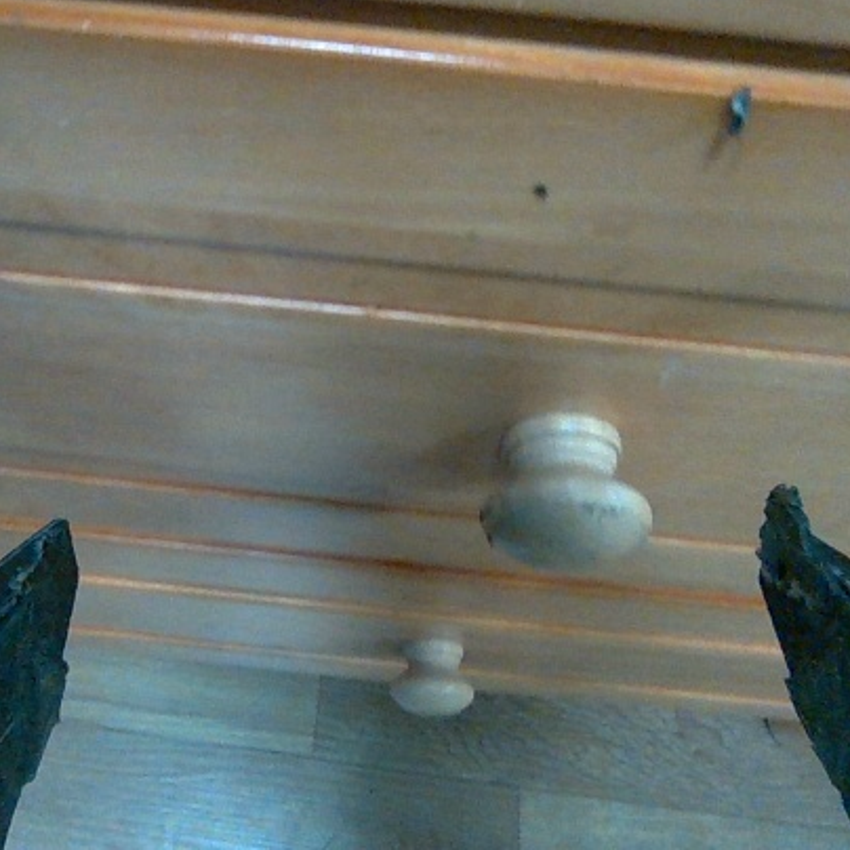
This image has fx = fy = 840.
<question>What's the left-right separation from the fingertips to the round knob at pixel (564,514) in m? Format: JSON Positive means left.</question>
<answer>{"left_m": -0.024}</answer>
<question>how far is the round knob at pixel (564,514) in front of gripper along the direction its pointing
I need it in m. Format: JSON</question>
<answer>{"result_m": 0.013}</answer>
